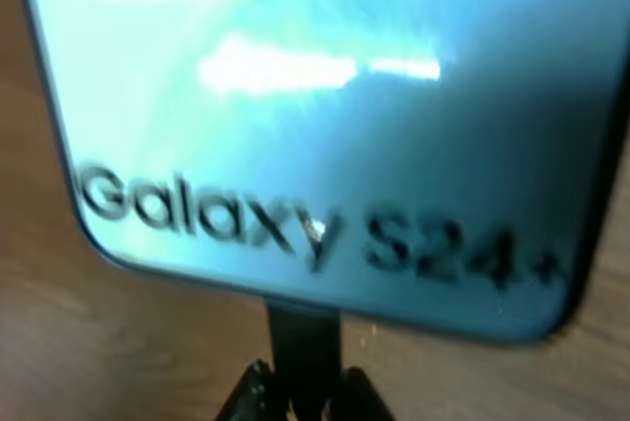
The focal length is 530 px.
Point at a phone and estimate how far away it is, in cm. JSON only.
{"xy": [344, 74], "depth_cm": 5.5}
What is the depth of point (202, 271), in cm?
7.0
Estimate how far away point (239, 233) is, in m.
0.066
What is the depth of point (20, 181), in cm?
50.3
